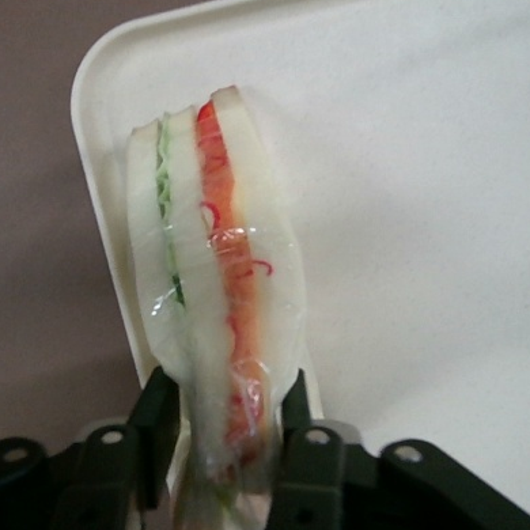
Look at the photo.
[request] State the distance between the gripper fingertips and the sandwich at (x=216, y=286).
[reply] 45mm, roughly.
